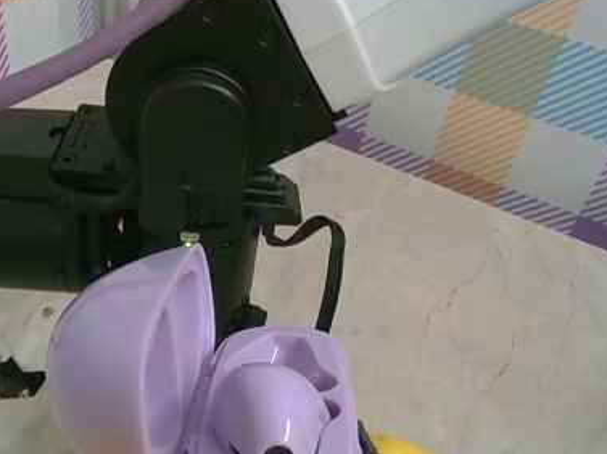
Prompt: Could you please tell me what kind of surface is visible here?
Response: A pale, marble-look surface with faint veins

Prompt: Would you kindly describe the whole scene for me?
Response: Black and white robot arm parts fill much of the upper left, with a black cable looping out from one side. Below them is an open lilac object with a rounded lid and a dome shape inside, and a bit of something yellow shows at the bottom edge. Behind is a pale veined surface, with a multicoloured checked pattern along the top.

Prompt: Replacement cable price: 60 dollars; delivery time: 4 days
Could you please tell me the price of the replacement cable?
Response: The replacement cable costs 60 dollars.

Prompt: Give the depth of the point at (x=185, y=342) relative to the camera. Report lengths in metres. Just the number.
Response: 0.085

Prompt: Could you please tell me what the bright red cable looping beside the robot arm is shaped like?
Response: The looping cable is black, not red; it curves like a hook.

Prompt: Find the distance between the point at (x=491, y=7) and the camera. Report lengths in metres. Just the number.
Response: 0.191

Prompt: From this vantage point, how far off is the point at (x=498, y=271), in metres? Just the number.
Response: 0.585

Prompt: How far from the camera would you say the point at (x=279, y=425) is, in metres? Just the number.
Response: 0.068

